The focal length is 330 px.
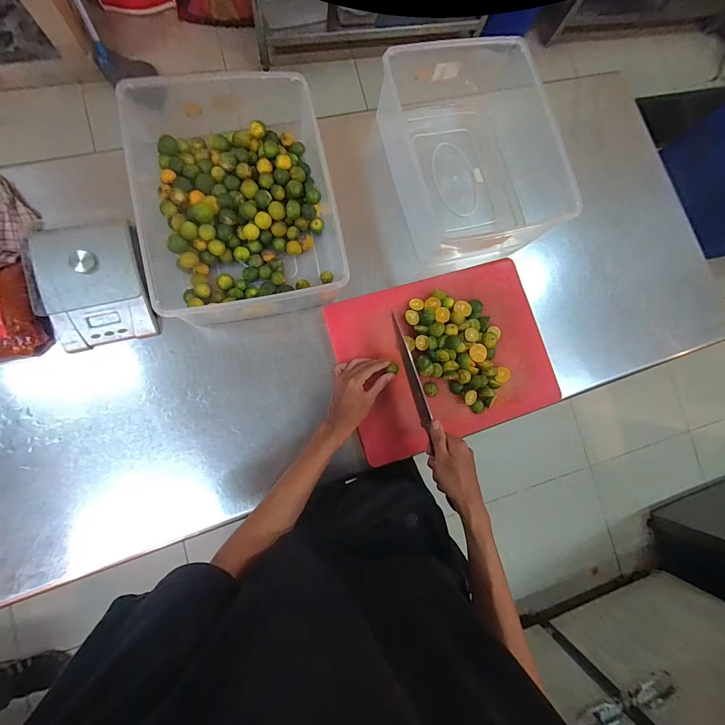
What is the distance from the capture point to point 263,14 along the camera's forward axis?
1.274 meters

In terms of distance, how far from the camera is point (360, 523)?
1.475ft

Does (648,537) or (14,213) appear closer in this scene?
(14,213)

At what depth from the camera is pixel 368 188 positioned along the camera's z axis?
687 millimetres

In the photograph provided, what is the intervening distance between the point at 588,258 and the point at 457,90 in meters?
0.440

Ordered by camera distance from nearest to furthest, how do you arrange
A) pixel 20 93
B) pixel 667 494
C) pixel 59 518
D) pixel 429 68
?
pixel 59 518, pixel 429 68, pixel 20 93, pixel 667 494

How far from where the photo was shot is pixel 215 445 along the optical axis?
56.1cm

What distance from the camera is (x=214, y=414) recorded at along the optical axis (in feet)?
1.865

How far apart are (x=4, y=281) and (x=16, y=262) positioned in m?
0.034

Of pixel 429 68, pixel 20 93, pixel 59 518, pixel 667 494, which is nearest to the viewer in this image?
pixel 59 518

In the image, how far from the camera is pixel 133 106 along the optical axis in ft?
1.582

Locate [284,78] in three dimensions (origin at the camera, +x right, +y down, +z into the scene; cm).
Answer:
(-12.5, -45.3, 52.0)

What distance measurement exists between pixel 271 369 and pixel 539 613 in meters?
1.559

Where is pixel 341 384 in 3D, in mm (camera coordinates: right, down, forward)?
(-34, 35, 531)

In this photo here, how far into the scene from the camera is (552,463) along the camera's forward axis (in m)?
1.564

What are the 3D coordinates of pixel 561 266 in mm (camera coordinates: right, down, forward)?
(424, -205, 701)

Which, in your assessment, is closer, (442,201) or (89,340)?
(89,340)

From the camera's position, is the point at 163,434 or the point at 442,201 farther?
the point at 442,201

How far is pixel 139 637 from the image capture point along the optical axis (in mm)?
276

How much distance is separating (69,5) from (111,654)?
80.07 inches

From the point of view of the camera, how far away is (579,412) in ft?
5.139

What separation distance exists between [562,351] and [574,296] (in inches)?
4.63

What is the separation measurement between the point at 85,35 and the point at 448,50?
157.0 cm
